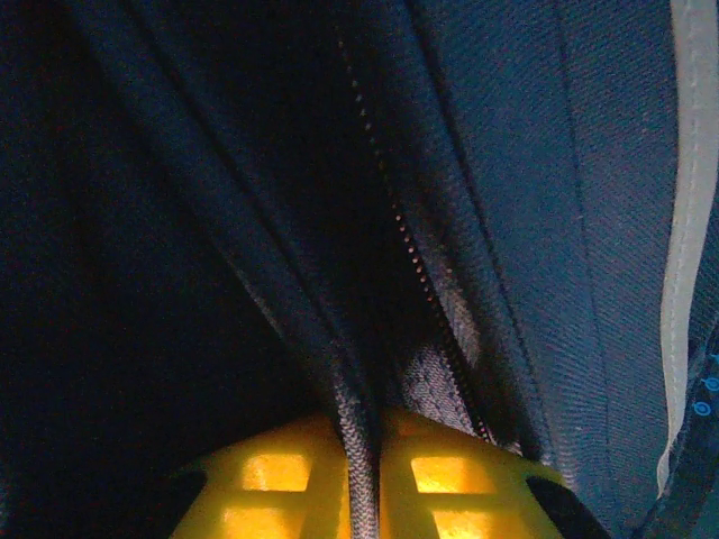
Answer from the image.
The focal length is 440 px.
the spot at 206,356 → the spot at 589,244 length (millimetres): 75
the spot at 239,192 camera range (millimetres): 66
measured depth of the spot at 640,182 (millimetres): 84
